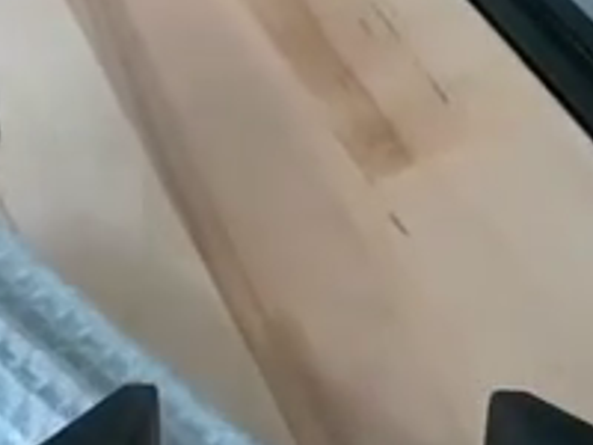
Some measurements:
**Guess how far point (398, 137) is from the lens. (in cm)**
Roughly 24.3 centimetres from the viewpoint.

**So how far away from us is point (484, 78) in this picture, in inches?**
Approximately 9.9 inches.

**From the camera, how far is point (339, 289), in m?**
Estimated at 0.220 metres.

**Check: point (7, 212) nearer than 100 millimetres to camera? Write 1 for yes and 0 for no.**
0

